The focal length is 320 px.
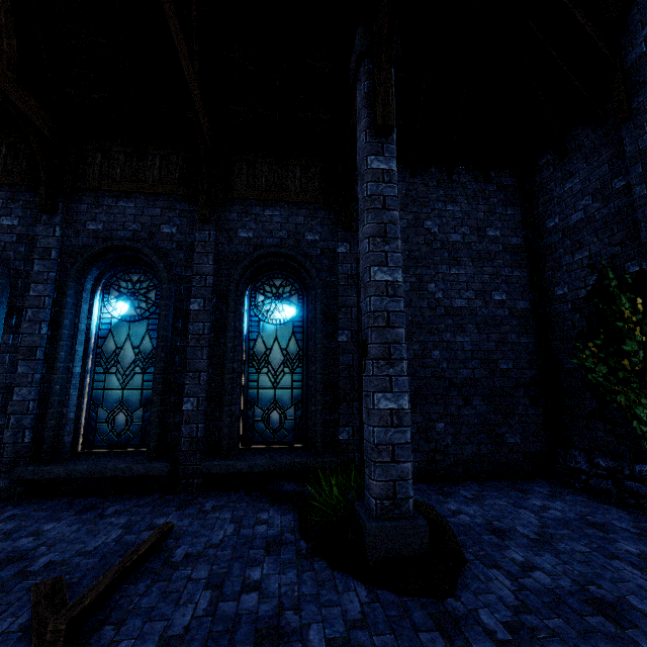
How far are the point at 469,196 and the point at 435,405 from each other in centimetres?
499

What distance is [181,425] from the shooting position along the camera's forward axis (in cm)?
610

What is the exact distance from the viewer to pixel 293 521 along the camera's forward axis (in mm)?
4742

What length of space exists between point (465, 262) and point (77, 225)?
8305 mm

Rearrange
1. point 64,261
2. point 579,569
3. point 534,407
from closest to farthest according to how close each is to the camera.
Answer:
point 579,569 → point 64,261 → point 534,407

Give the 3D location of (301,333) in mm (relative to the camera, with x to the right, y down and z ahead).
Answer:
(-477, 211, 7102)

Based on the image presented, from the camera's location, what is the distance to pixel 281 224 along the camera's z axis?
7.05 m

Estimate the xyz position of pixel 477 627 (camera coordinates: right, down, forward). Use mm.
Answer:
(1291, 2544, 2709)

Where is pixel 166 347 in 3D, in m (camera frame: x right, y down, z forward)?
(-3.00, 0.45, 6.18)

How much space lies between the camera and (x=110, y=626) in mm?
2723

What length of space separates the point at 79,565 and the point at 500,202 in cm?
992

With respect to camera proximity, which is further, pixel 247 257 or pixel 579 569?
pixel 247 257

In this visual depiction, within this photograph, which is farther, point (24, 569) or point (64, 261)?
point (64, 261)

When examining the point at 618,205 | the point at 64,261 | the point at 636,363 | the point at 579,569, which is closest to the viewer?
the point at 579,569

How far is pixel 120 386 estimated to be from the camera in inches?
255

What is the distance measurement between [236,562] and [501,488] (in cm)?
505

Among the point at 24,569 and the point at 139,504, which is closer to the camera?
the point at 24,569

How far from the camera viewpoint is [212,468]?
18.8 ft

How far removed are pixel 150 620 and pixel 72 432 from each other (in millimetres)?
4539

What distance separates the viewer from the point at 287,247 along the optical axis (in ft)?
22.9

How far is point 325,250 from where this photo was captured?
707 centimetres

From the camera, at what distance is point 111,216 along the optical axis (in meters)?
6.65

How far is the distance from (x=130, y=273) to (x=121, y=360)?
1842 mm
